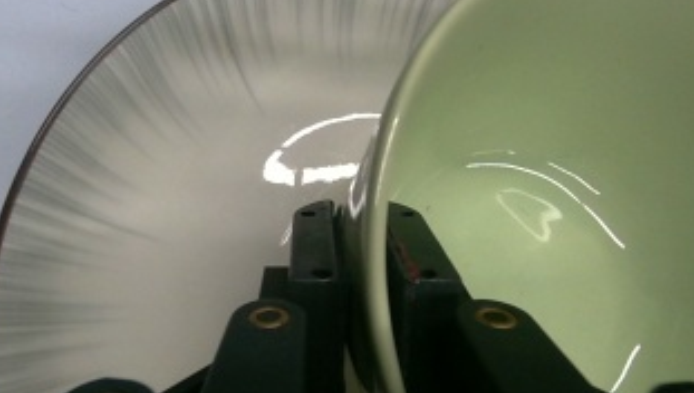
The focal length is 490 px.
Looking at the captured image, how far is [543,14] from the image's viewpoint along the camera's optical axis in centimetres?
10.1

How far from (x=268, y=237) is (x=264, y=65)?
46mm

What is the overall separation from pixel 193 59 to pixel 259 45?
0.019 m

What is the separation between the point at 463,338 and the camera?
69 mm

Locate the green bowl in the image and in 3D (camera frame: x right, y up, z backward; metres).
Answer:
(590, 175), at (0.068, 0.006, -0.143)

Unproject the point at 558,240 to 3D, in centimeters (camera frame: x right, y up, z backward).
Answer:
(6.1, -1.3, -14.5)

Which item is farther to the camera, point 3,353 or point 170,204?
point 170,204

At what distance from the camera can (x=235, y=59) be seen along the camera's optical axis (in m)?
0.125

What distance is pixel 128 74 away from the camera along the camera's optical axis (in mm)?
106

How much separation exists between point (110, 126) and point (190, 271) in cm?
3.9

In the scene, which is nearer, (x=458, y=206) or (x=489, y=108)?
(x=489, y=108)

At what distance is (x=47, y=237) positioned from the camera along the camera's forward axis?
0.095 meters

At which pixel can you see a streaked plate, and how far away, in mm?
[157,208], 116 mm

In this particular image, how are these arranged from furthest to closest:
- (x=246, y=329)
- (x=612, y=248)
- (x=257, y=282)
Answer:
(x=612, y=248) → (x=257, y=282) → (x=246, y=329)

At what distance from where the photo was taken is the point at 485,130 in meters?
0.115

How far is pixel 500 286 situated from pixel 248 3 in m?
0.098

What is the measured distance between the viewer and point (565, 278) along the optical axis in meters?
0.144

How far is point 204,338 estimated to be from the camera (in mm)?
116

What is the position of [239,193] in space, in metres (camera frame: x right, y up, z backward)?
(-0.028, 0.001, -0.126)
